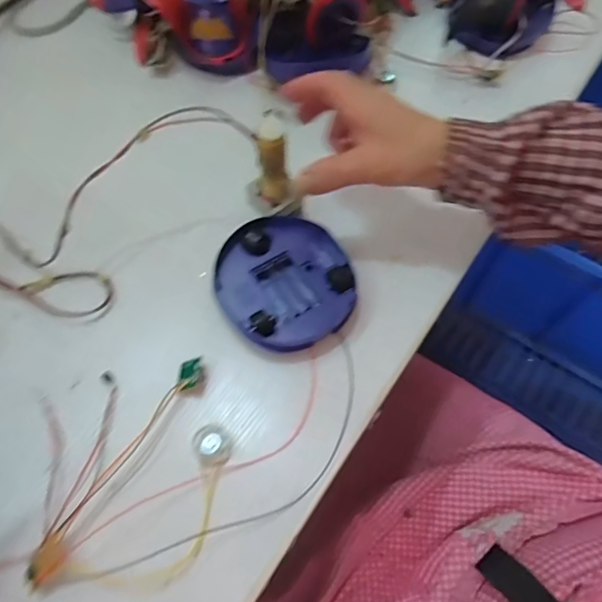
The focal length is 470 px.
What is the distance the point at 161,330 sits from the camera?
377 millimetres

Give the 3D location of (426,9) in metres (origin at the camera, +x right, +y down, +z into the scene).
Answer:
(0.148, -0.344, 0.561)

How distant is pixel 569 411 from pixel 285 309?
0.565 meters

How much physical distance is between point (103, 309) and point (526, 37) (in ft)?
1.655

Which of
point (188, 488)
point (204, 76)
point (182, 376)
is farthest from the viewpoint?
point (204, 76)

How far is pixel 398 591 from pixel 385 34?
0.582 metres

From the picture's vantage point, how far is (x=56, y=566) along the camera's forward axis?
287mm

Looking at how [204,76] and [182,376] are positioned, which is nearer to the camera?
[182,376]

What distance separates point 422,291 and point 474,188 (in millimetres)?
96

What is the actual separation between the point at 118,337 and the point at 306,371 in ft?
0.493

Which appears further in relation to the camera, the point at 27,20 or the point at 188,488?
the point at 27,20

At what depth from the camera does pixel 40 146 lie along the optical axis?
1.608 feet

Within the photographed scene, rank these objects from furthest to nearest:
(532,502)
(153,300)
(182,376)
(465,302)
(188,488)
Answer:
(465,302)
(532,502)
(153,300)
(182,376)
(188,488)

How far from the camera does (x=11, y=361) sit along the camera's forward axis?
1.173 feet

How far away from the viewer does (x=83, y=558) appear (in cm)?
28.9

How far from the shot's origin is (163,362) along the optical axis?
14.44 inches

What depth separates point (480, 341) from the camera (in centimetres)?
77.3

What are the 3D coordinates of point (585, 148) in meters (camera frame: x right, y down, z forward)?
(0.181, -0.097, 0.302)

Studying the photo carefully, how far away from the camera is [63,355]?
0.359 m

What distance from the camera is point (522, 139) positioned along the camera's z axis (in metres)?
0.302

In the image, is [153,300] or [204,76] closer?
[153,300]

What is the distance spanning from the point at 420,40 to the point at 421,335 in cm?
37.5

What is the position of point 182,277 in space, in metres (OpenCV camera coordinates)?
(-0.099, -0.020, 0.397)
